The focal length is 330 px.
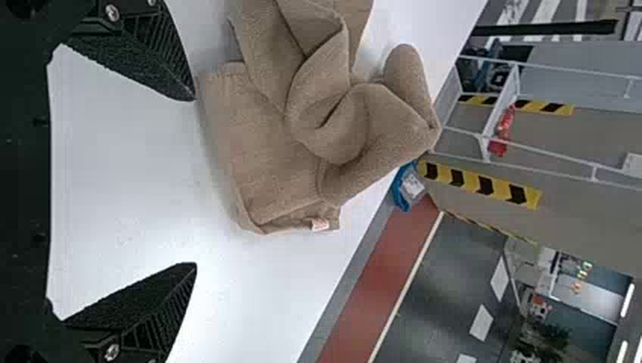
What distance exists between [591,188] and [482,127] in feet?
2.404

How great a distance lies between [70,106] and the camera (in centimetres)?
21.7

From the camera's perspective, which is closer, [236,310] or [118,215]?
[118,215]

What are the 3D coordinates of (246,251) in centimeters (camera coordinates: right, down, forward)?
(-8.8, 7.9, 36.1)

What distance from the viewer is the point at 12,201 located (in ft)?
0.299

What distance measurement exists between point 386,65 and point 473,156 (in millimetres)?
2031

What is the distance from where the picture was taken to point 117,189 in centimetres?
25.0

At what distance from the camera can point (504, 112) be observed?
2005mm

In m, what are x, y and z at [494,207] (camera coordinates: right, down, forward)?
(1.159, 0.192, 2.252)

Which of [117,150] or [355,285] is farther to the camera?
[355,285]

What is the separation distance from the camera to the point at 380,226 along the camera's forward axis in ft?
7.412

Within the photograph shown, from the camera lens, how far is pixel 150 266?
0.285 meters

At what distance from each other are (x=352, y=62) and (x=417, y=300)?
10.812ft

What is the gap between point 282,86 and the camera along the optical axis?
312 millimetres

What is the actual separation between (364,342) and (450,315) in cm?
234.2

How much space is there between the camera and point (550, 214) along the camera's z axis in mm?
1925

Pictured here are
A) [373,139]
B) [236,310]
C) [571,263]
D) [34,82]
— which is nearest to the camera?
[34,82]

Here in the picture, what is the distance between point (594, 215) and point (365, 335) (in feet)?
5.694

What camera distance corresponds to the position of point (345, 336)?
7.633 ft

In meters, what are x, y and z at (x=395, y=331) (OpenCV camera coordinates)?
(0.654, 1.420, 3.057)

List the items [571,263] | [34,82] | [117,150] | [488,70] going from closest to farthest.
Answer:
[34,82]
[117,150]
[488,70]
[571,263]

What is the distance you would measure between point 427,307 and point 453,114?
2206 mm

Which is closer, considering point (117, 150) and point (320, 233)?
point (117, 150)
